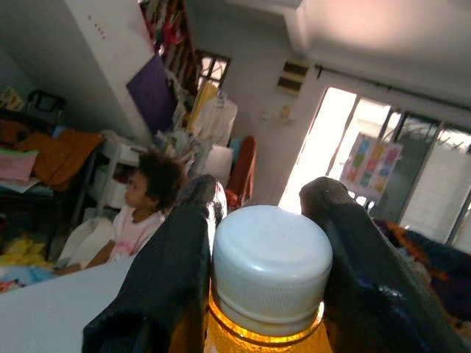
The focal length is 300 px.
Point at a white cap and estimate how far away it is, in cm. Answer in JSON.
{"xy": [272, 254], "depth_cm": 6.5}
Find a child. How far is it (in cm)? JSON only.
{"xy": [154, 185], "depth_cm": 104.1}
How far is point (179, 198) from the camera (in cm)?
8.2
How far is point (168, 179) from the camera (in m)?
1.056
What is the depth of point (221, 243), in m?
0.068
